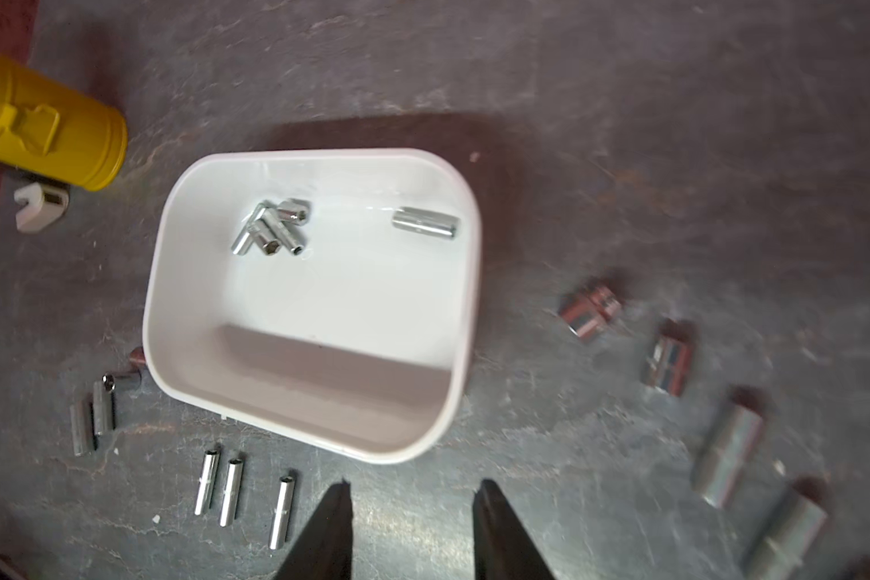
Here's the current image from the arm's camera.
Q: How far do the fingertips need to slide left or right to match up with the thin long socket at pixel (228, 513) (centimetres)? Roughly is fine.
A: Maybe 15 cm to the left.
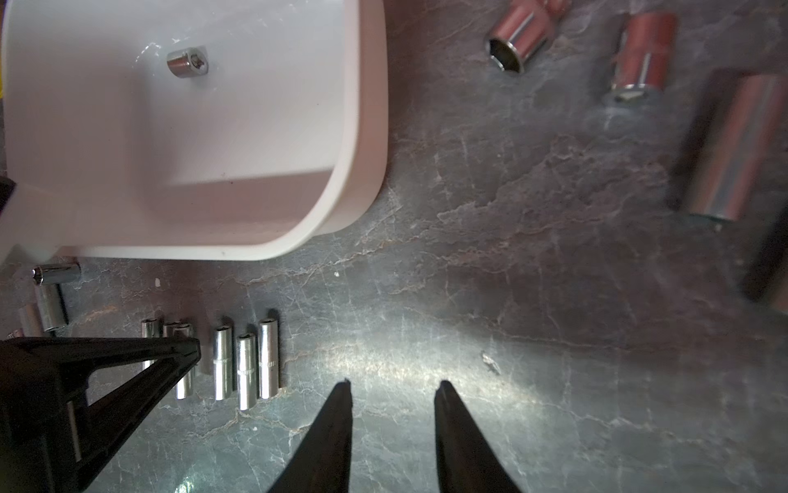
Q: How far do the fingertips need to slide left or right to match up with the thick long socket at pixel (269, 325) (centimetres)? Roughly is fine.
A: Maybe 8 cm to the left.
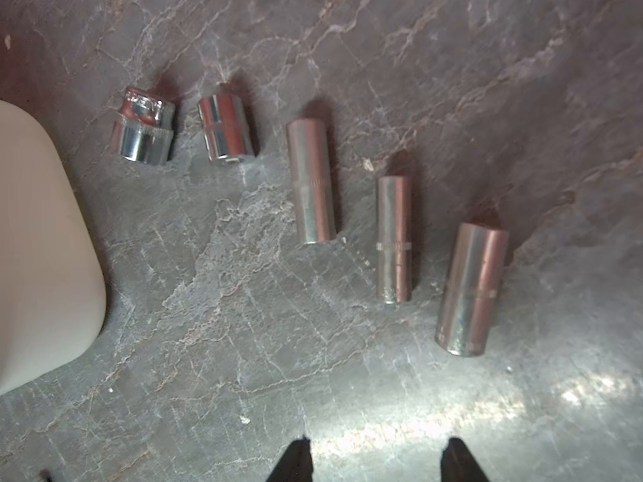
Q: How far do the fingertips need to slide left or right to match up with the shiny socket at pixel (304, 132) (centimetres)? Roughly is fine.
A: Maybe 3 cm to the left.
